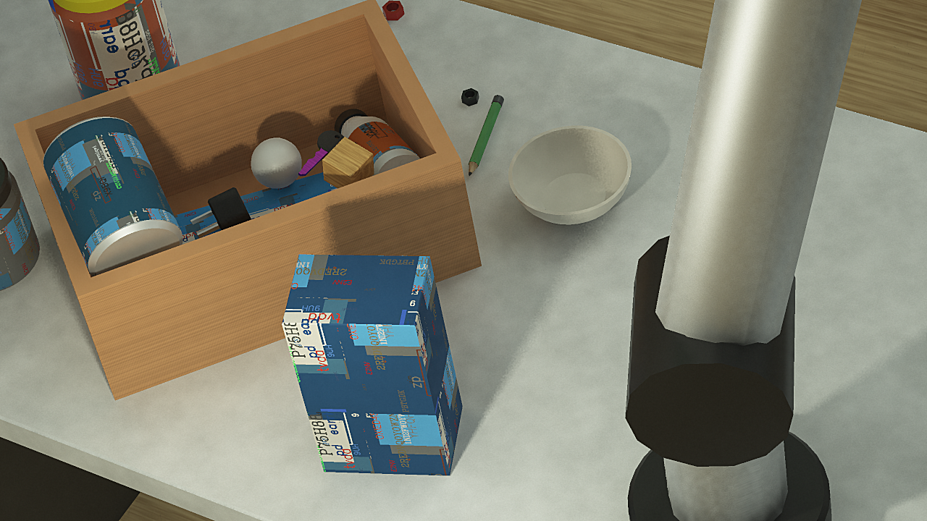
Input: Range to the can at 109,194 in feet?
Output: That's 6.7 feet.
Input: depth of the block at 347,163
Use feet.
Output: I'd estimate 6.9 feet.
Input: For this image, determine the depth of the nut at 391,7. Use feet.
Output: It's about 7.7 feet away.
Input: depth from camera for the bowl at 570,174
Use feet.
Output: I'd say 7.2 feet.
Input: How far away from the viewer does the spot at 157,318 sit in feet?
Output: I'd estimate 6.8 feet.
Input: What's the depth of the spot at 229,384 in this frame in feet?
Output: I'd estimate 6.9 feet.
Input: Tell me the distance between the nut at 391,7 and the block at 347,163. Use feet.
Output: Looks like 1.0 feet.
